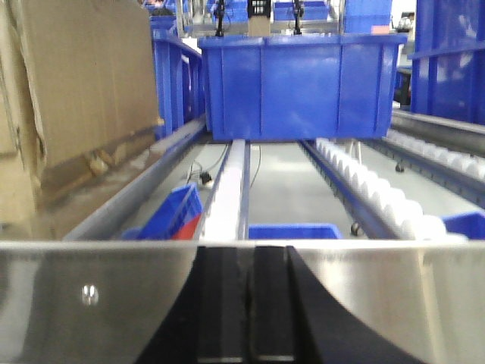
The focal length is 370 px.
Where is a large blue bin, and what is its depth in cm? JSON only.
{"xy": [298, 83], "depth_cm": 66.1}
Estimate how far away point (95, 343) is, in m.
0.167
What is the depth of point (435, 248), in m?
0.186
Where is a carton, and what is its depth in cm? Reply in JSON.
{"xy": [82, 91], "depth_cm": 31.8}
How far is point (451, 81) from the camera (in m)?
0.856
